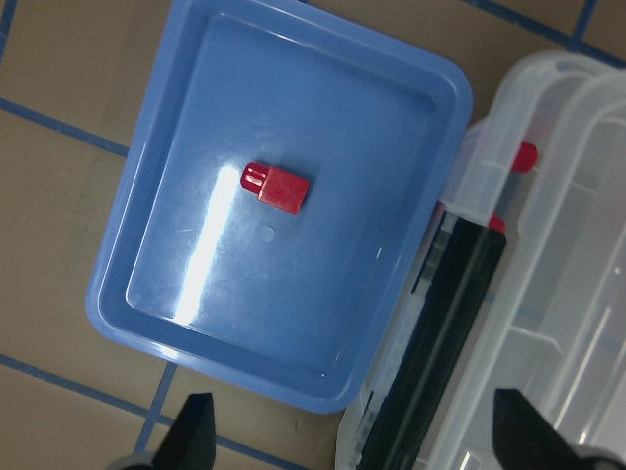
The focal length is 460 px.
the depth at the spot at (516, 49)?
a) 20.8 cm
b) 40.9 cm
b
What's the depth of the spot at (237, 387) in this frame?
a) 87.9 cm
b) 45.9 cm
b
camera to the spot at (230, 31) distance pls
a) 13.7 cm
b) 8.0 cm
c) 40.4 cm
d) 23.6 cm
c
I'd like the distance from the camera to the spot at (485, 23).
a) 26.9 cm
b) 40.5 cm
b
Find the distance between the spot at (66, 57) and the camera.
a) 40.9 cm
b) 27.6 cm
a
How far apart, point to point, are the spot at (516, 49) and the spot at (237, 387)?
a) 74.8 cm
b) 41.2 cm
b
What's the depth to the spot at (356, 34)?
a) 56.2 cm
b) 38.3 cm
b
